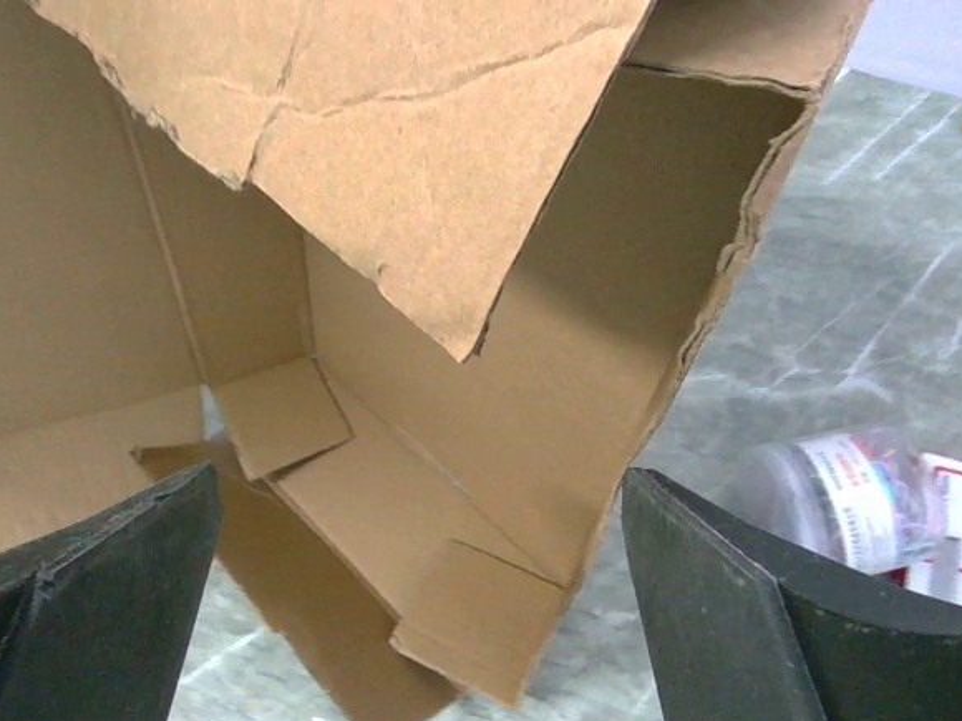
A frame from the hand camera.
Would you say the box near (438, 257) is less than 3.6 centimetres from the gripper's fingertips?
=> no
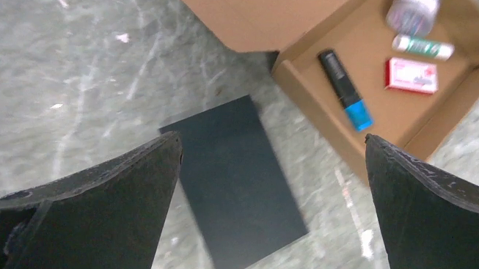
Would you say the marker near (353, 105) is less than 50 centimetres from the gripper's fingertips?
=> yes
